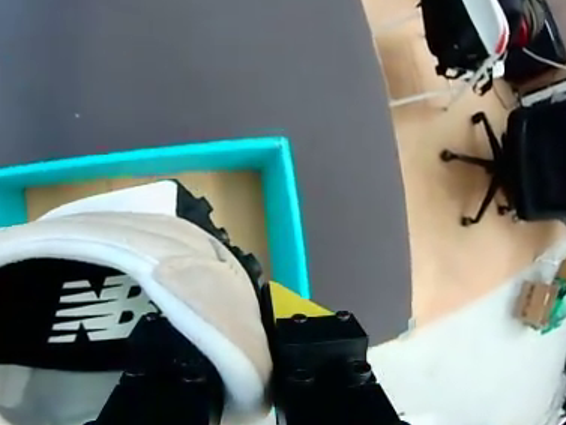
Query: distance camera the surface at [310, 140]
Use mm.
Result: Around 462 millimeters.
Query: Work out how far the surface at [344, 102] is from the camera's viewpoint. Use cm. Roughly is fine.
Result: Roughly 48 centimeters from the viewpoint.
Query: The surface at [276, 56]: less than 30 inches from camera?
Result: Yes.
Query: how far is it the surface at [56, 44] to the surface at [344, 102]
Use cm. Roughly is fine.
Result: I get 48 centimeters.
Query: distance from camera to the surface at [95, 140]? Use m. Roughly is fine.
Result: It's roughly 0.38 meters from the lens.
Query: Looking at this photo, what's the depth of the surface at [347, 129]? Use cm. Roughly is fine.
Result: 48 centimeters or so.
